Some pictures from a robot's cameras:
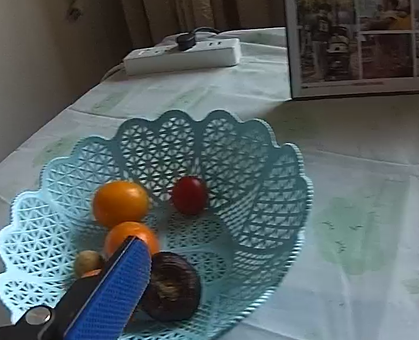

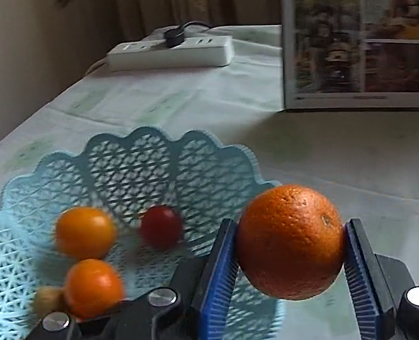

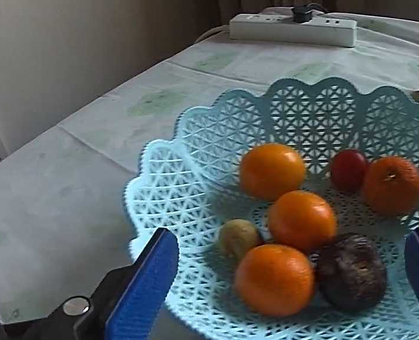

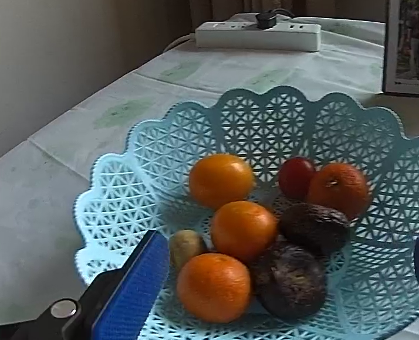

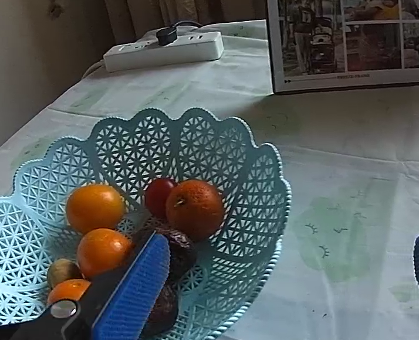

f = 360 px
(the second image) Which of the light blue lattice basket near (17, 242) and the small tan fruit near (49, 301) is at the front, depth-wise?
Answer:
small tan fruit
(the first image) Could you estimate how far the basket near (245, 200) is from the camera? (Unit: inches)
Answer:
10.4
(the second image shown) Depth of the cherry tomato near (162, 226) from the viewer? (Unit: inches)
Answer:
9.4
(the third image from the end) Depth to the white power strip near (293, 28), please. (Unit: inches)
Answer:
18.6
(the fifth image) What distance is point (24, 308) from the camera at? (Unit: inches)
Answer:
7.9
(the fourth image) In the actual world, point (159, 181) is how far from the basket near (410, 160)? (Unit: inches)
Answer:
6.7
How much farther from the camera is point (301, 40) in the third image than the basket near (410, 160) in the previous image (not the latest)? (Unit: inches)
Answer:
10.6
